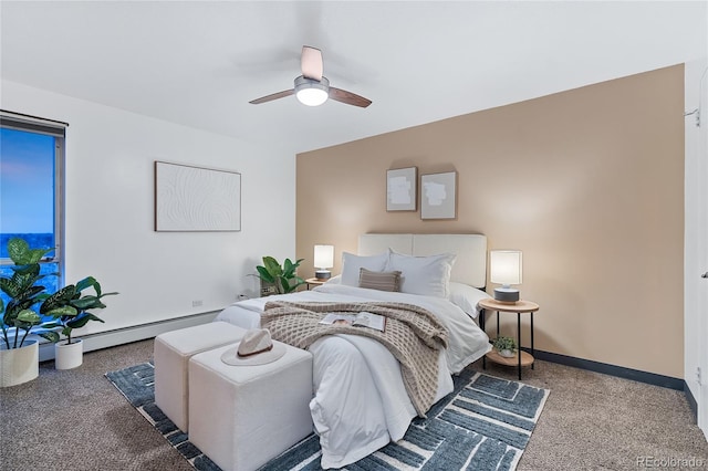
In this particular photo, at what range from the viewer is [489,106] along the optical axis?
3549mm

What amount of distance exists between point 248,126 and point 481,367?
3798 millimetres

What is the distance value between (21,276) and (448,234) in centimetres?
397

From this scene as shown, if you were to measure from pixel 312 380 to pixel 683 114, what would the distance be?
11.2 feet

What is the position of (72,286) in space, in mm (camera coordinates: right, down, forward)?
(-2535, 463, 3033)

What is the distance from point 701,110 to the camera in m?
2.28

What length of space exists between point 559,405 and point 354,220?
315 cm

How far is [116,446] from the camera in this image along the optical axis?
6.39 feet

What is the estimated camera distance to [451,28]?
221cm

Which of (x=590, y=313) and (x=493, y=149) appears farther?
(x=493, y=149)

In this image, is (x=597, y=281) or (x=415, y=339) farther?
(x=597, y=281)

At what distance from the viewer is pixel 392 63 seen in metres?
2.66

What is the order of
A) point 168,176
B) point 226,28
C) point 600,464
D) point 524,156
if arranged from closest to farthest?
point 600,464
point 226,28
point 524,156
point 168,176

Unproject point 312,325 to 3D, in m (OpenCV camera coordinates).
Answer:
(-0.29, 0.62, 2.32)

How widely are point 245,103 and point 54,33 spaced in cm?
152

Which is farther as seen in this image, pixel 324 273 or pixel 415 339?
pixel 324 273

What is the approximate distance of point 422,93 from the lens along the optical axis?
3213mm

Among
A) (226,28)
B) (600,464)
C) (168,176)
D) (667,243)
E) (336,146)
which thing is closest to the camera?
(600,464)

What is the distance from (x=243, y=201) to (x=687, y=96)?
4.79 meters

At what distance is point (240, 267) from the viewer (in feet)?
15.9

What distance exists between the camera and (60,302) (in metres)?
2.96

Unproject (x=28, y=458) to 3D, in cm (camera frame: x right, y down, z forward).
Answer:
(-178, 122, 184)

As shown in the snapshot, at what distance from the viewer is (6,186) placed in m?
3.16
